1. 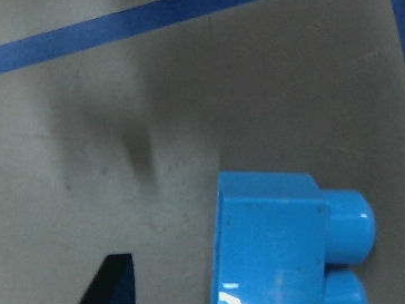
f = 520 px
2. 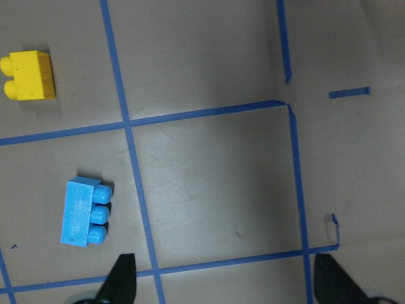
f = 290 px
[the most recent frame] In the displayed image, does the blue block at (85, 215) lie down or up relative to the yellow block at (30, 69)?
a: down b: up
a
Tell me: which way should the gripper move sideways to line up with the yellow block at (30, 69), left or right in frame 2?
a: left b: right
a
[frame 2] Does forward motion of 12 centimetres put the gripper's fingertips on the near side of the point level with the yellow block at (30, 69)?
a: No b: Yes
b
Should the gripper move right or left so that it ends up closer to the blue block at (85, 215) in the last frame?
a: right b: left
b
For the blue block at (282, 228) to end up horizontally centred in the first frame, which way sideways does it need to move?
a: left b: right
a
